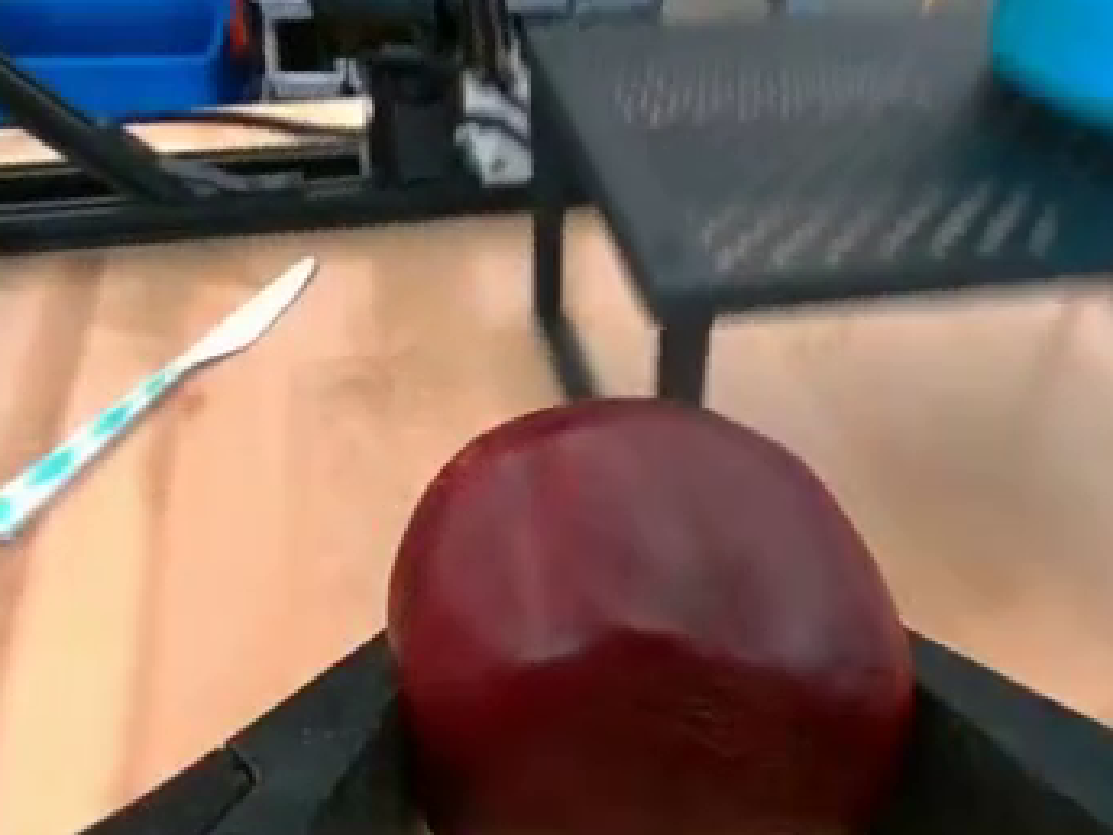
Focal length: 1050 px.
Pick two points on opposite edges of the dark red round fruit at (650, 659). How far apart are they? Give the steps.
Real span ≈ 4.1 cm
Edge pixels: (407, 708), (893, 612)
Span in pixels = sqrt((893 - 407)^2 + (708 - 612)^2) = 495 px
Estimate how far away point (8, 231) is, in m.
0.553
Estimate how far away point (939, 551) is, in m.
0.399
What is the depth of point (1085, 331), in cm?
51.8
